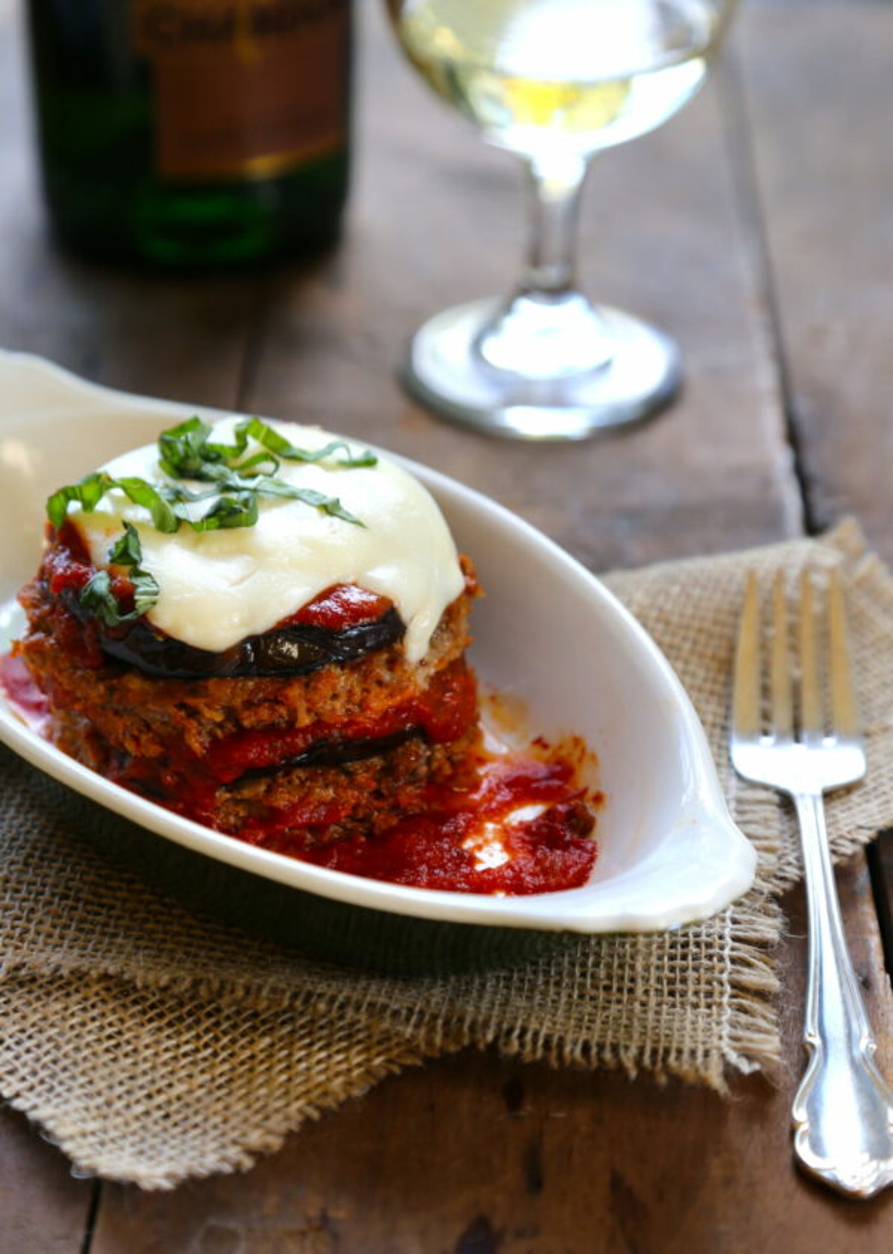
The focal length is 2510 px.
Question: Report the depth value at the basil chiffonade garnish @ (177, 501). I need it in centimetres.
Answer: 49.6 cm

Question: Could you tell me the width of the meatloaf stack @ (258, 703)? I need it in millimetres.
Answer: 91 mm

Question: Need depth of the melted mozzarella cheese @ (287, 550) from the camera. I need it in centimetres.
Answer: 48.6 cm

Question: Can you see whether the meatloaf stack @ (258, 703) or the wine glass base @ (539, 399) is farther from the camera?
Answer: the wine glass base

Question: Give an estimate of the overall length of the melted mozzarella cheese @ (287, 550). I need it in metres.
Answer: 0.071 m

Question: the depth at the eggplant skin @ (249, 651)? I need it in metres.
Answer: 0.478 m

